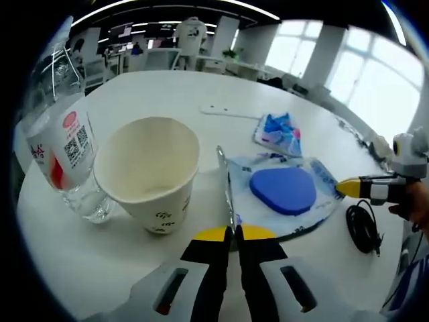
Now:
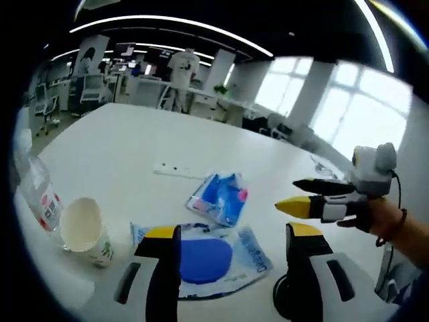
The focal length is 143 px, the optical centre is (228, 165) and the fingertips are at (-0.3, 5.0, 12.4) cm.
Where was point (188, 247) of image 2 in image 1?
[274, 177]
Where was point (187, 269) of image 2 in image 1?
[281, 200]
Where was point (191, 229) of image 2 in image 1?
[268, 159]
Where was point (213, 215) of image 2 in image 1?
[283, 146]
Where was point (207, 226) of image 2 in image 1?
[282, 156]
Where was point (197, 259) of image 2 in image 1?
[286, 189]
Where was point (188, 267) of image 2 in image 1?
[282, 198]
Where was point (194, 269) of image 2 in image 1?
[287, 199]
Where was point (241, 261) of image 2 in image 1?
[321, 189]
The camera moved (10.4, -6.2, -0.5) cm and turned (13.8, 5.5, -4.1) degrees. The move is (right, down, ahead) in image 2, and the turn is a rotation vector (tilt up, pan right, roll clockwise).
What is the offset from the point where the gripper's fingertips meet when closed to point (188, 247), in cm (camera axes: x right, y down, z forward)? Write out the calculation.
Same point in image 1: (274, 177)
Lens distortion: too large to triangulate
Depth: about 18.5 cm
Right of the camera: about -6.0 cm
Down from the camera: about 12.6 cm
Offset = (right, down, depth) - fingertips = (-6.0, 12.6, 18.5) - (-0.3, 5.0, 12.4) = (-5.7, 7.6, 6.1) cm
Between the fingers? no
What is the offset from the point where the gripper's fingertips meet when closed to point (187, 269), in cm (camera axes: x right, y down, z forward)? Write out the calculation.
Same point in image 1: (281, 200)
Lens distortion: too large to triangulate
Depth: about 15.3 cm
Right of the camera: about -5.7 cm
Down from the camera: about 14.4 cm
Offset = (right, down, depth) - fingertips = (-5.7, 14.4, 15.3) - (-0.3, 5.0, 12.4) = (-5.4, 9.4, 2.9) cm
Between the fingers? no
